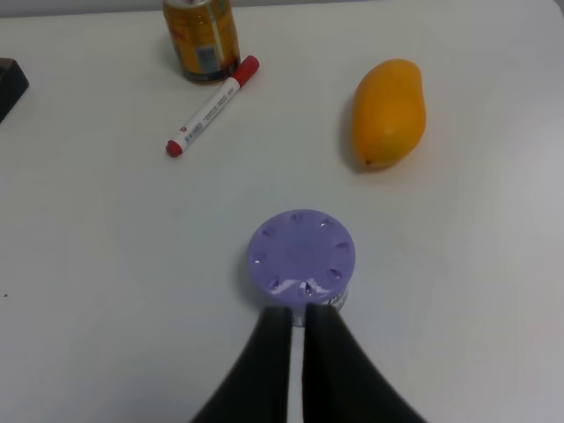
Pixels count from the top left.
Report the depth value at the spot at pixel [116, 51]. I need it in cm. About 59.4 cm
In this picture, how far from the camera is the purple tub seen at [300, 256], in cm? About 34.9 cm
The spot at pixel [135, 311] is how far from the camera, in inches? About 15.8 in
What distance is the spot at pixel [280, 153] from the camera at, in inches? About 19.0 in
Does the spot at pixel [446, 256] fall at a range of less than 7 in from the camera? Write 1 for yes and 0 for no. 0
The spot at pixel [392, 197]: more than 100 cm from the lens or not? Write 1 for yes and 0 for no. 0
